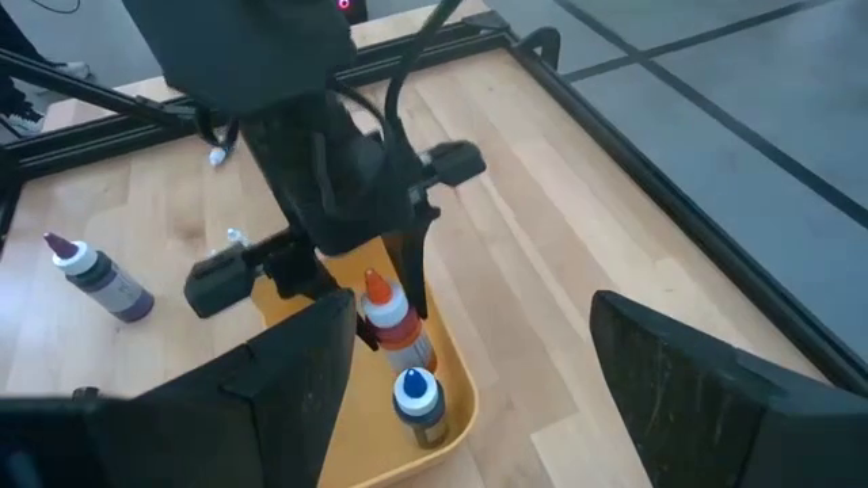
Hey, is the hand aimed at the orange-capped bottle to within about 4 cm?
Answer:
Nope
How much farther forward along the gripper's pointing direction is the white cap near (79, 263) than the fingertips in centimeters?
Answer:
24.8 cm
Q: lateral offset of the orange tray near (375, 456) from the end effector's fingertips. Measure in centimeters.
Answer:
5.7 cm to the left
